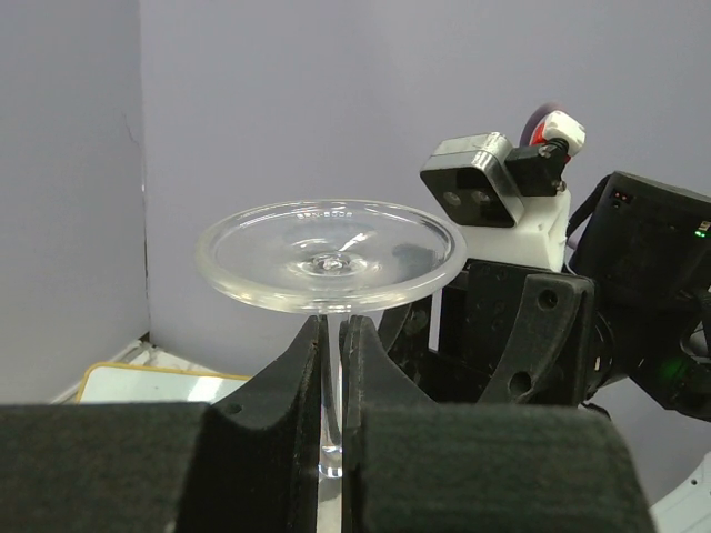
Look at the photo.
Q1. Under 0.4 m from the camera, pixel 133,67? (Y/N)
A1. N

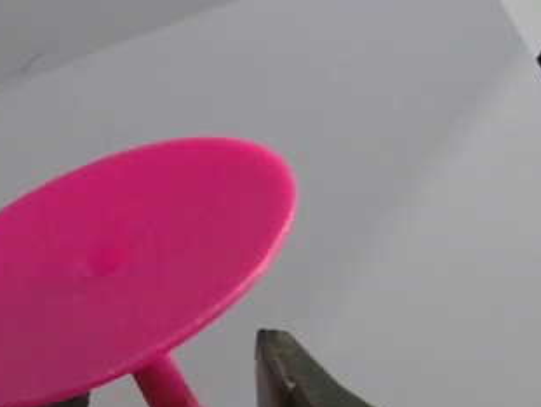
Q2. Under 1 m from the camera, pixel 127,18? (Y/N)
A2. Y

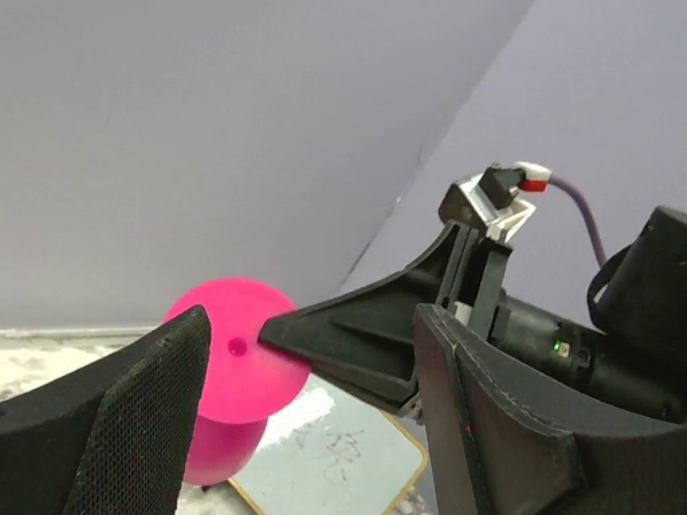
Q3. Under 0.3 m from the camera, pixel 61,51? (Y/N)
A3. N

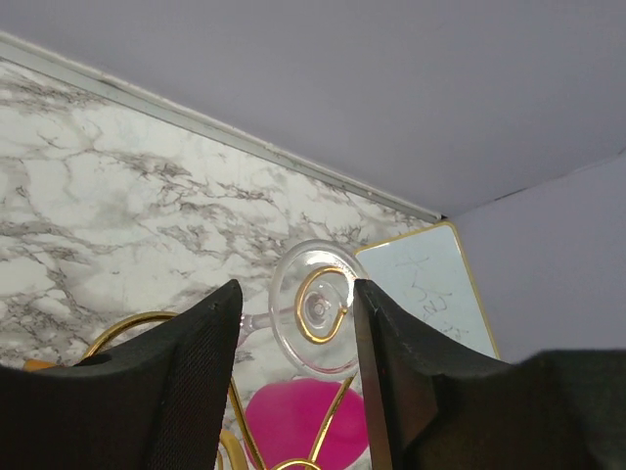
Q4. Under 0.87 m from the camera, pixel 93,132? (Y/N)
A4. Y

